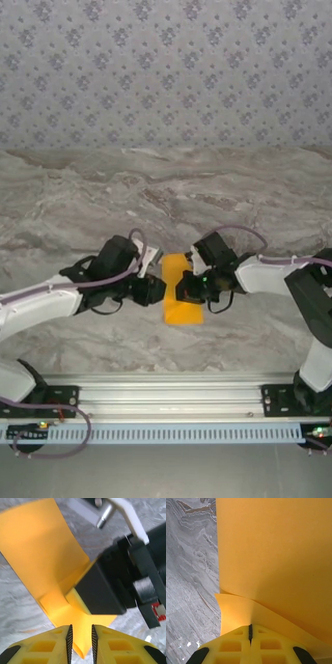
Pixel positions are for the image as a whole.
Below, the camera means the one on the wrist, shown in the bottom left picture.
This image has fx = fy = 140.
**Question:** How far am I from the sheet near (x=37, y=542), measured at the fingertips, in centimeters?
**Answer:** 12.6 centimeters

